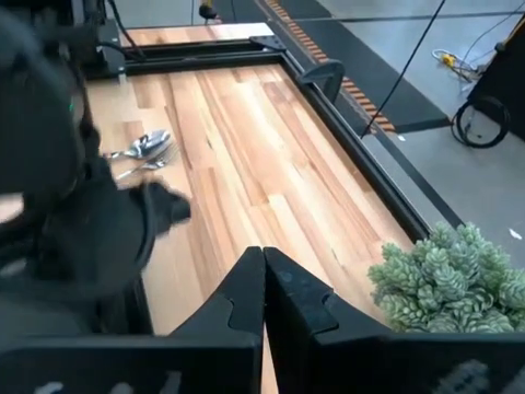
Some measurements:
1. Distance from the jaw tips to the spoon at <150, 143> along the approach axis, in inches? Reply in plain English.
Only counting the approach direction, the spoon at <150, 143> is forward of the fingertip plane by 15.7 inches.
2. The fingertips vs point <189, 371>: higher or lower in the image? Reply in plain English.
In the image, the fingertips appear higher than point <189, 371>.
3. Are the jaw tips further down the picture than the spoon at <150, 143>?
Yes.
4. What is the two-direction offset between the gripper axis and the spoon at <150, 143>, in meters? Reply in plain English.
To center the spoon at <150, 143> on the tool axis, the gripper moves 0.126 meters left and 0.047 meters down.
